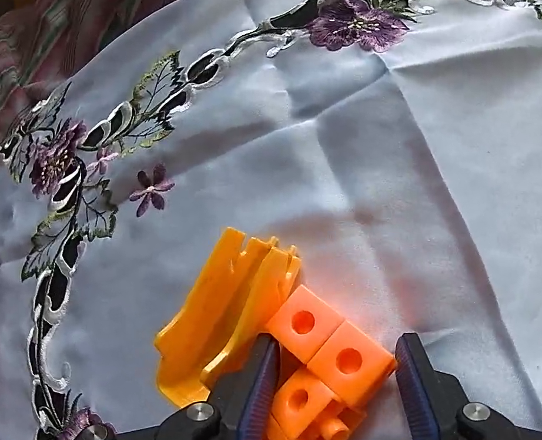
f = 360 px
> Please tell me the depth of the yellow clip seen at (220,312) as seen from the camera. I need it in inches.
Looks like 5.0 in.
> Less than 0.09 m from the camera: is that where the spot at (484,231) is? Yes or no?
No
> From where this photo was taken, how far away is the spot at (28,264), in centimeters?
Maybe 20.4 cm.
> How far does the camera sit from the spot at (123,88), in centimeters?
Depth: 24.7 cm.
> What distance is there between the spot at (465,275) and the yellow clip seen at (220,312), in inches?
Somewhere around 3.5 in.
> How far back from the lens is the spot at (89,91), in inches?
Approximately 10.5 in.
